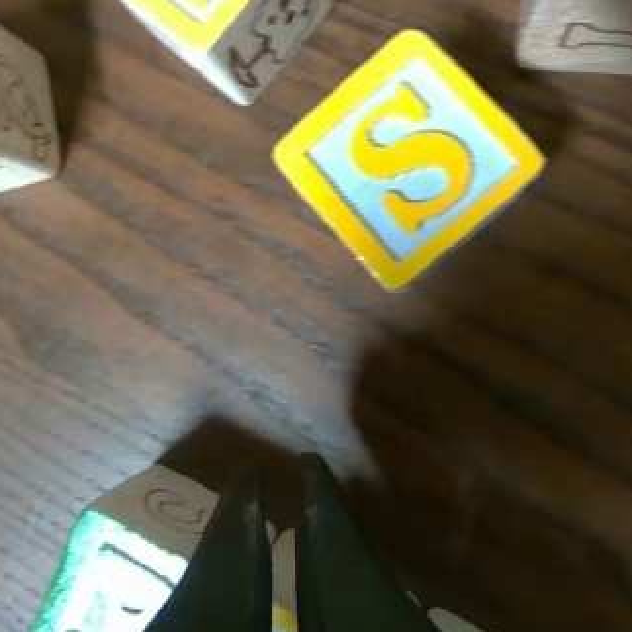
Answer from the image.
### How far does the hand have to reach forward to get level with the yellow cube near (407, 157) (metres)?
About 0.023 metres.

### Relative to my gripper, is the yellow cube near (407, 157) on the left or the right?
Right.

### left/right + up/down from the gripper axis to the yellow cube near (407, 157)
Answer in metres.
Right by 0.022 metres / up by 0.048 metres.

